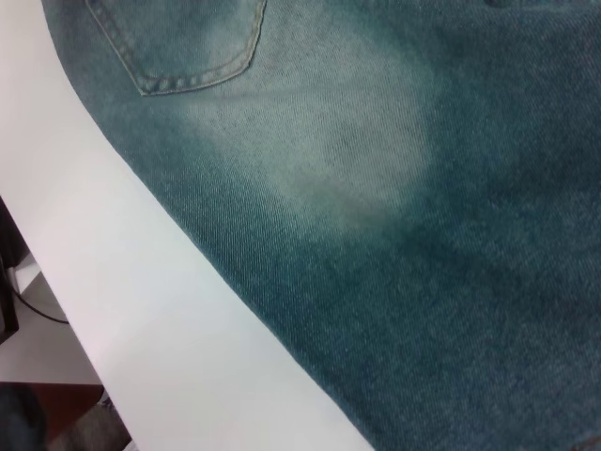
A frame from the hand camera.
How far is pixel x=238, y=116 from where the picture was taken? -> 11.1 in.
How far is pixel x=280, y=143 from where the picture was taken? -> 10.4 in.
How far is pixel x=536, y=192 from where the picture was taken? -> 8.2 in.
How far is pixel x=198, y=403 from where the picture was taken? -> 9.9 in.
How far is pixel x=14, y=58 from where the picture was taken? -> 15.1 in.
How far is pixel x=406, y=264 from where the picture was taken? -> 8.8 in.
